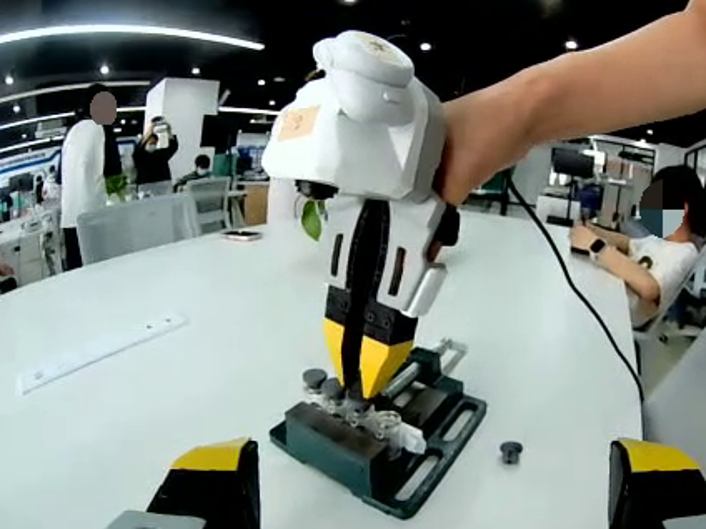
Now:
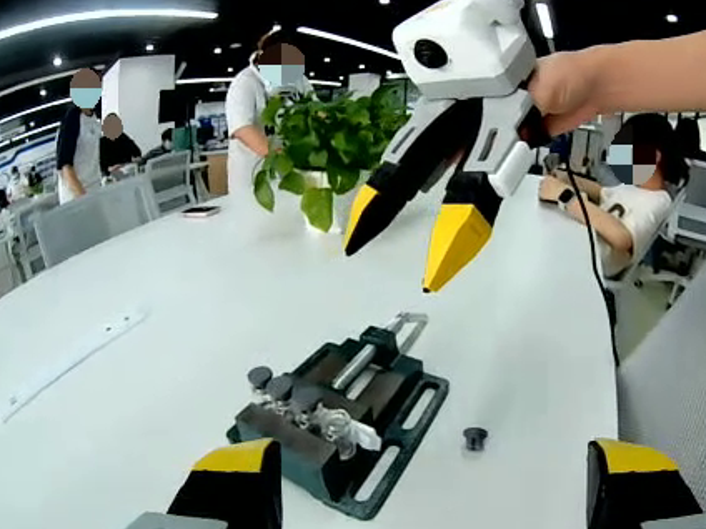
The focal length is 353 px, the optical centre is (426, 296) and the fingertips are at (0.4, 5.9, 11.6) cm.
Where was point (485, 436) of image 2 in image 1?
[520, 451]
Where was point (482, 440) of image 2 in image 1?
[517, 453]
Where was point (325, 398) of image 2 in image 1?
[376, 401]
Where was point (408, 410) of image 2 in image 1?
[449, 425]
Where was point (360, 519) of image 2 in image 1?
[399, 518]
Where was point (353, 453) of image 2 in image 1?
[398, 455]
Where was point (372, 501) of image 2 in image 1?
[411, 502]
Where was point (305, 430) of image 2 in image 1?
[355, 427]
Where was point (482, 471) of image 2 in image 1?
[516, 482]
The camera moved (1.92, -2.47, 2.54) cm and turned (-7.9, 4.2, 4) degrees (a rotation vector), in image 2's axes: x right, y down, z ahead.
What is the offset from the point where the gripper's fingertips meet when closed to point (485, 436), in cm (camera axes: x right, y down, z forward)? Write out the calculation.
Match in image 1: (520, 451)
Lens distortion: too large to triangulate
Estimated depth: about 25.5 cm
Right of the camera: about 4.6 cm
Down from the camera: about 10.9 cm
From the fingertips = (right, down, depth) - fingertips = (4.6, 10.9, 25.5) - (0.4, 5.9, 11.6) = (4.2, 5.0, 13.9) cm
Between the fingers? no
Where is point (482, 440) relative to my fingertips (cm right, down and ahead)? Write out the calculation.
Match in image 1: (517, 453)
Lens distortion: too large to triangulate
Estimated depth: about 25.2 cm
Right of the camera: about 4.3 cm
Down from the camera: about 11.0 cm
From the fingertips = (right, down, depth) - fingertips = (4.3, 11.0, 25.2) - (0.4, 5.9, 11.6) = (3.9, 5.1, 13.6) cm
Between the fingers? no
